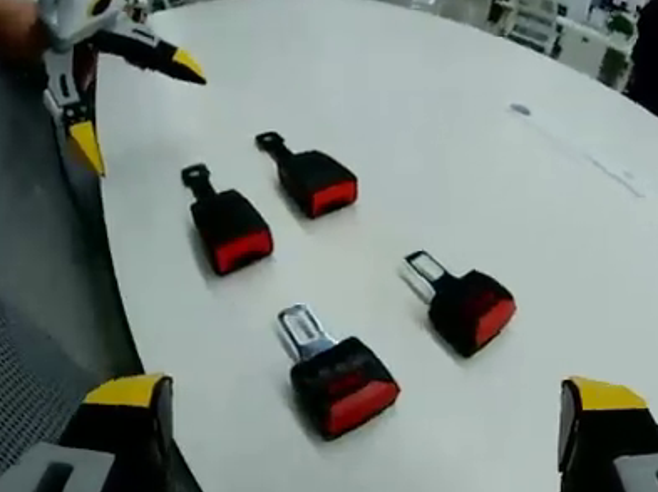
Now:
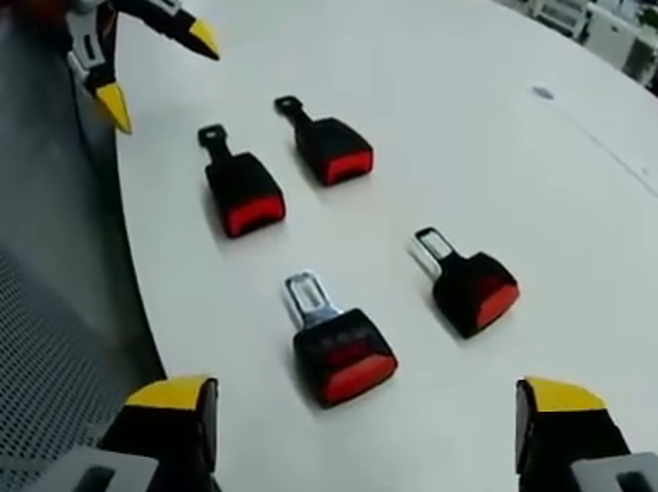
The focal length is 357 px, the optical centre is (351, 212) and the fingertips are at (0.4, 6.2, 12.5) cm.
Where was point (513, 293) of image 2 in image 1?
[510, 308]
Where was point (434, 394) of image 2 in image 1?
[439, 415]
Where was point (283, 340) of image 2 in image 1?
[280, 374]
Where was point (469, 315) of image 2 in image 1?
[467, 334]
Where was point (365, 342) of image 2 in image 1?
[363, 370]
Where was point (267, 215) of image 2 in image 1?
[254, 250]
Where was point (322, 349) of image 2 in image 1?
[320, 380]
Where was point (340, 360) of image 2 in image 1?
[339, 390]
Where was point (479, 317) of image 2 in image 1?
[478, 335]
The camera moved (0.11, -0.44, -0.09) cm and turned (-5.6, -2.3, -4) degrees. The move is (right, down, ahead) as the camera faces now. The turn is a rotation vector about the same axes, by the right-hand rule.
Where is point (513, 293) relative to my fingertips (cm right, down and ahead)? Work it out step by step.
In image 1: (510, 308)
Lens distortion: too large to triangulate
Estimated depth ≈ 23.5 cm
Right of the camera ≈ 11.7 cm
Down from the camera ≈ 5.9 cm
Offset = (right, down, depth) - fingertips = (11.7, 5.9, 23.5) - (0.4, 6.2, 12.5) = (11.3, -0.3, 11.0) cm
Between the fingers? no
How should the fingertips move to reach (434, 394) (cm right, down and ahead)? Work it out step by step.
In image 1: (439, 415)
Lens distortion: too large to triangulate
Estimated depth ≈ 20.4 cm
Right of the camera ≈ 5.3 cm
Down from the camera ≈ 11.7 cm
Offset = (right, down, depth) - fingertips = (5.3, 11.7, 20.4) - (0.4, 6.2, 12.5) = (4.9, 5.5, 7.9) cm
Between the fingers? no
